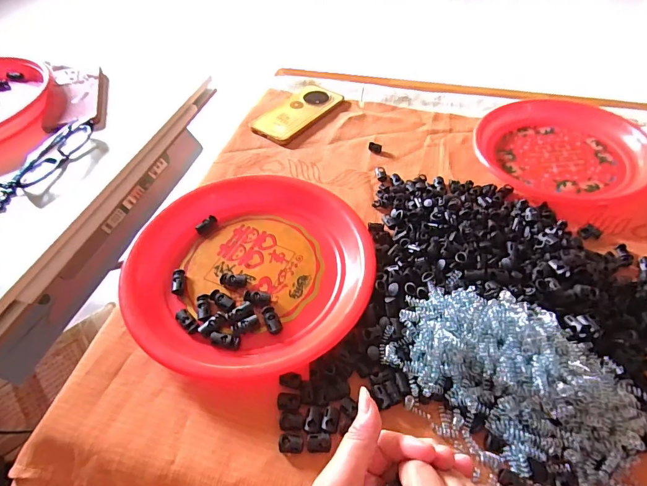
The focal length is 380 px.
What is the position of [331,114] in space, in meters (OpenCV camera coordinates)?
(0.013, -0.207, 0.618)

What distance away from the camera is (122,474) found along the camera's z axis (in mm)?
304

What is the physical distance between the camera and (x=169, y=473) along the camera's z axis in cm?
30.3

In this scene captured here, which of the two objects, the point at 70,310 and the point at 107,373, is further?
the point at 70,310

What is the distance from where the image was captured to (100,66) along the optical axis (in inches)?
26.30

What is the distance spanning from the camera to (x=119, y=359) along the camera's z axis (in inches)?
14.15

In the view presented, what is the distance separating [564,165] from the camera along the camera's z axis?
0.523m

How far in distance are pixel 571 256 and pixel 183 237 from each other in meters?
0.421

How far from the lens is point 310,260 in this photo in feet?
1.415

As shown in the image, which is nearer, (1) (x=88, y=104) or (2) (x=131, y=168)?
(2) (x=131, y=168)

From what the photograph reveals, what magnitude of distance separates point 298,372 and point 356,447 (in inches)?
4.58

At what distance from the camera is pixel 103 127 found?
564 mm

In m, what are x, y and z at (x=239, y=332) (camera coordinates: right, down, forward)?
(-0.082, 0.087, 0.371)

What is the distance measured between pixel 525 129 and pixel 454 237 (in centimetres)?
30.1

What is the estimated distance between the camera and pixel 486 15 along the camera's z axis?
2077 mm

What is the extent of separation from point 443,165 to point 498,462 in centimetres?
37.3

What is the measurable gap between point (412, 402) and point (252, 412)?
13.8 cm

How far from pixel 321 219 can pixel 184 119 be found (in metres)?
0.306

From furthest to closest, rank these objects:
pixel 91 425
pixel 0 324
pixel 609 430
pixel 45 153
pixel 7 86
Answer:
pixel 7 86
pixel 45 153
pixel 0 324
pixel 91 425
pixel 609 430

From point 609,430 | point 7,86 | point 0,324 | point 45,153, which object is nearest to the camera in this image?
point 609,430

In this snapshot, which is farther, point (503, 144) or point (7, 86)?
point (7, 86)

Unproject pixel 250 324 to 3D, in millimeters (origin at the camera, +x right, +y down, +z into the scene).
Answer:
(-72, 80, 374)

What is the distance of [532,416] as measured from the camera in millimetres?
305
